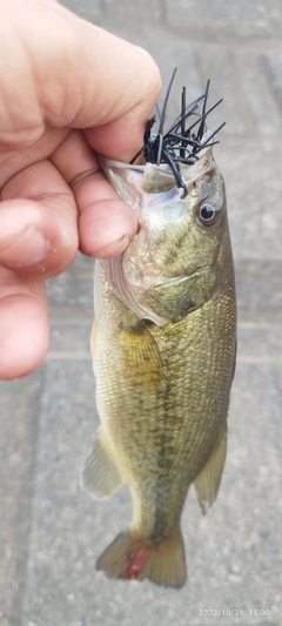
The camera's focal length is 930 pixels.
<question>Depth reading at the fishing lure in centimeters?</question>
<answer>31.9 cm</answer>
